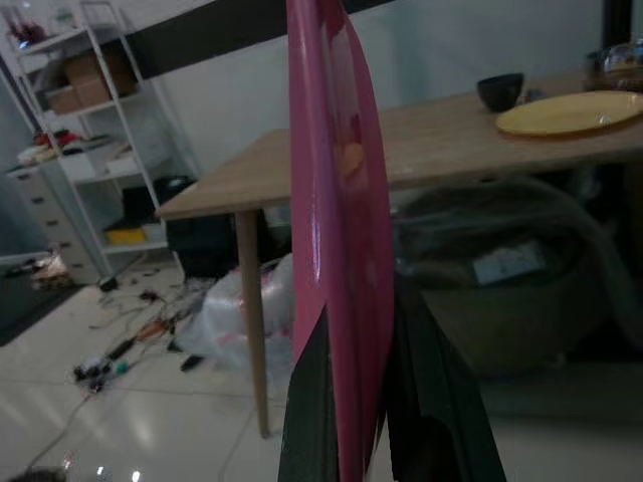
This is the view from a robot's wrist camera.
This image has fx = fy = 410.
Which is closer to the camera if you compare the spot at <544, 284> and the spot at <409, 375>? The spot at <409, 375>.
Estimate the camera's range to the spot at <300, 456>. Around 2.4 in.
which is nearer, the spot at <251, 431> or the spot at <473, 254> The spot at <473, 254>.
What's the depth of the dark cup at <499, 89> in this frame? Around 31.6 in.
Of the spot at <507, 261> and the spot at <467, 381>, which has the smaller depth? The spot at <467, 381>.
